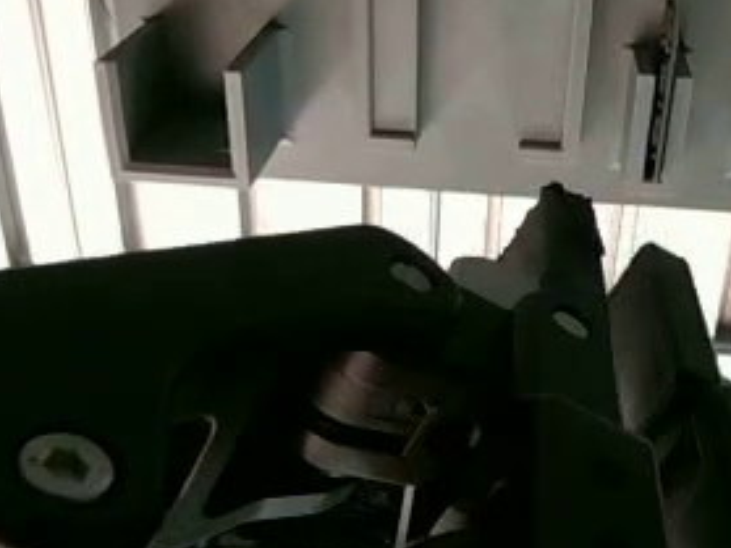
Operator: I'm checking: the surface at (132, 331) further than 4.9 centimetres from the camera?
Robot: Yep
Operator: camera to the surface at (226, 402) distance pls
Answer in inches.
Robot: 3.9
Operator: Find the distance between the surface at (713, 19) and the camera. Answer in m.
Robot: 0.285
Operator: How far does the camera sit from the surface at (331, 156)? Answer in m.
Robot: 0.326
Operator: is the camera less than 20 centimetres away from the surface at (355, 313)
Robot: Yep
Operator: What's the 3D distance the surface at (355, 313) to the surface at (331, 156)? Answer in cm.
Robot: 22.4
